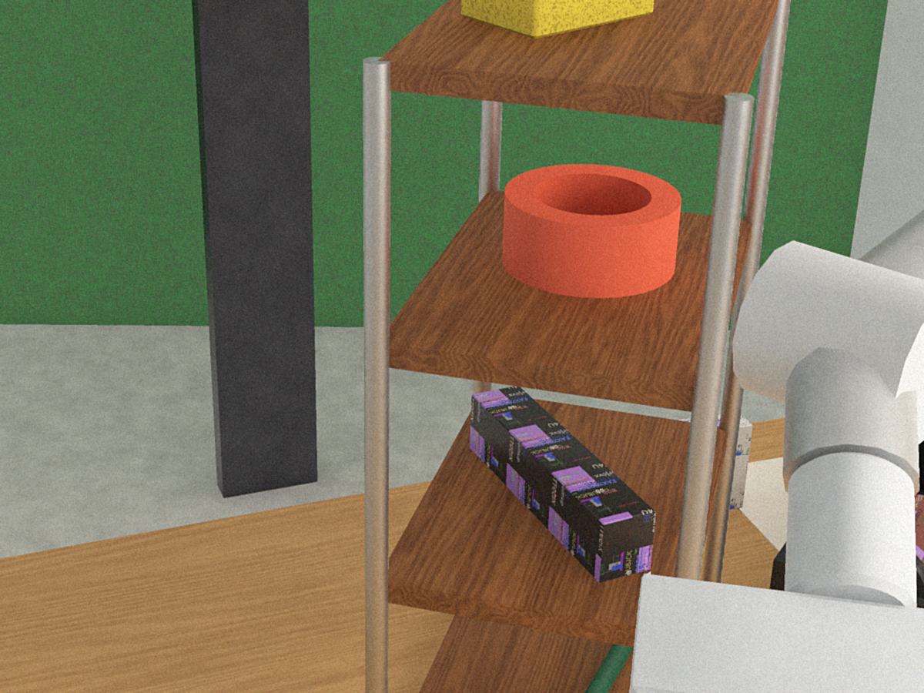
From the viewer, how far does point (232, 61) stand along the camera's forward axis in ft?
8.81

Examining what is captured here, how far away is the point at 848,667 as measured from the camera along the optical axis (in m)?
0.54

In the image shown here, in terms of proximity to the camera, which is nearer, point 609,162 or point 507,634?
point 507,634

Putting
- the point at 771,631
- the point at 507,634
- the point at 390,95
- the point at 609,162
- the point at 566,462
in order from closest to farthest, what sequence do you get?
the point at 771,631, the point at 390,95, the point at 566,462, the point at 507,634, the point at 609,162

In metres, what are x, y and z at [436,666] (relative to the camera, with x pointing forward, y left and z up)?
(1.164, 0.019, -0.242)

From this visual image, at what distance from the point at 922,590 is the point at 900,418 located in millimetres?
627

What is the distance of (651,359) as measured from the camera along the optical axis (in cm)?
88.8

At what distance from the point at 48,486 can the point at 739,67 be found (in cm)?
249.7

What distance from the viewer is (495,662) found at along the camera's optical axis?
3.839ft

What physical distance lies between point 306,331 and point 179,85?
84.9 cm

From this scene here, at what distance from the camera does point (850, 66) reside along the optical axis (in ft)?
11.59

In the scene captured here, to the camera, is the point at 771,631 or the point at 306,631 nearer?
the point at 771,631

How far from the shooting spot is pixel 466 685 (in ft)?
3.75

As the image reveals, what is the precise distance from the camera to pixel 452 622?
1.21 m

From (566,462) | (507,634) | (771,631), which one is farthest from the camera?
(507,634)

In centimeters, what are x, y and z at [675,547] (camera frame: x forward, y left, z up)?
(101.6, -14.1, -13.3)

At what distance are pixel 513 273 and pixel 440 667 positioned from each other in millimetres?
342

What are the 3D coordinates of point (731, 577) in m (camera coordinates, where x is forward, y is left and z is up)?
(1.308, -0.230, -0.196)

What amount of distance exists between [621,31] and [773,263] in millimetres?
294

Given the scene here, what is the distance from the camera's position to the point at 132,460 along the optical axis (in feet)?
10.44

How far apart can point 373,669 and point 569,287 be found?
278mm

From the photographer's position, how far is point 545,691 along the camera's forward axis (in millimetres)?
1141
